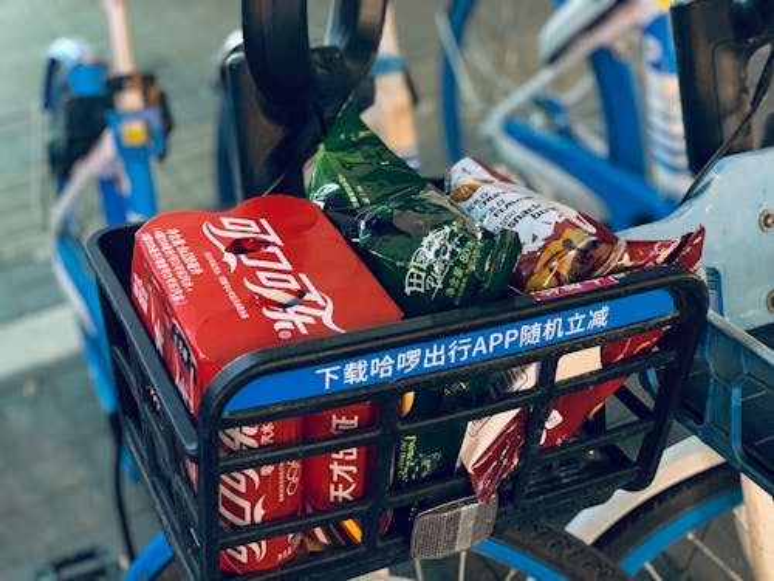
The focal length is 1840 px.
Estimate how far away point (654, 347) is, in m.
1.397
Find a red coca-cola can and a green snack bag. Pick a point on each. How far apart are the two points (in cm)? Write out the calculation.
Red coca-cola can: pixel (260, 496), depth ≈ 130.0 cm
Green snack bag: pixel (406, 225), depth ≈ 135.9 cm
Offset in the image plane ≈ 21.9 cm
Depth offset = 135.9 − 130.0 = 5.9 cm
Straight-line distance = √(offset in the image plane² + depth offset²) = √(21.9² + 5.9²) = 22.7 cm
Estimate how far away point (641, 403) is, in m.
1.497
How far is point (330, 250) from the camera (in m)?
1.380
